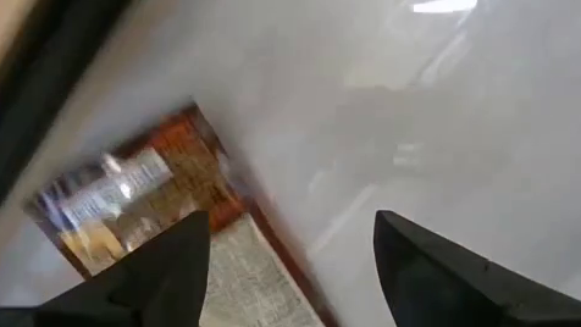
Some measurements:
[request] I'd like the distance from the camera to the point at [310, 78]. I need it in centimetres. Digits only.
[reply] 13.7
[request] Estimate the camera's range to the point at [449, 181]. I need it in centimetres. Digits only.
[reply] 14.8
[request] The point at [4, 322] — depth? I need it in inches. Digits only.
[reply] 1.3
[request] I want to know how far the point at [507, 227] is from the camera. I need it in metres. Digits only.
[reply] 0.153
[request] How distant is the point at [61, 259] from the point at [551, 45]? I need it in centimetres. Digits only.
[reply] 19.8
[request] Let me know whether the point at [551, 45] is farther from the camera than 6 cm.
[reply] yes
